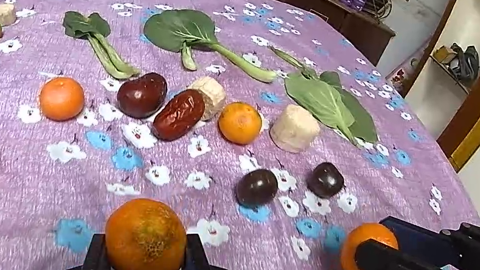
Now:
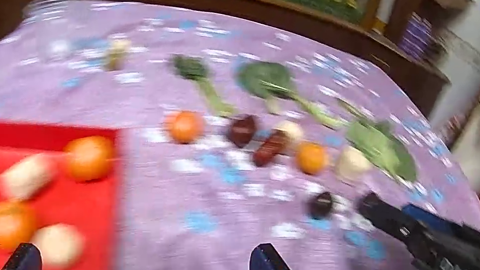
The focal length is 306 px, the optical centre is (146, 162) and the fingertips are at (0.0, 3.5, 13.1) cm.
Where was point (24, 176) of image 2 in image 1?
out of view
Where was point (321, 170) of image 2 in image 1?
[255, 138]
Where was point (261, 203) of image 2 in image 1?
[169, 195]
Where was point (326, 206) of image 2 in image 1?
[265, 189]
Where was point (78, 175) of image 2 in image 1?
out of view
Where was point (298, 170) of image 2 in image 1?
[222, 140]
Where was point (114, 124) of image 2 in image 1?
out of view
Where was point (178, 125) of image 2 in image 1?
[48, 97]
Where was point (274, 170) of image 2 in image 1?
[188, 143]
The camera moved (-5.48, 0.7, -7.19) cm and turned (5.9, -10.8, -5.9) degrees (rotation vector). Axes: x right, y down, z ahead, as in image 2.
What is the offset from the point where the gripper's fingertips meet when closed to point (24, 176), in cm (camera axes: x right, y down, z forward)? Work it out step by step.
Same point in image 1: out of view, so can't triangulate
Depth by eye ≈ 21.9 cm
Right of the camera ≈ -9.2 cm
Down from the camera ≈ 1.0 cm
From the fingertips = (right, down, depth) - fingertips = (-9.2, 1.0, 21.9) - (0.0, 3.5, 13.1) = (-9.2, -2.5, 8.8) cm
Between the fingers? no
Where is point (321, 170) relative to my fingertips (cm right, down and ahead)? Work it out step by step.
Same point in image 1: (255, 138)
Lens distortion: too large to triangulate
Depth by eye ≈ 27.6 cm
Right of the camera ≈ 17.8 cm
Down from the camera ≈ 0.8 cm
From the fingertips = (right, down, depth) - fingertips = (17.8, 0.8, 27.6) - (0.0, 3.5, 13.1) = (17.8, -2.7, 14.5) cm
Between the fingers? no
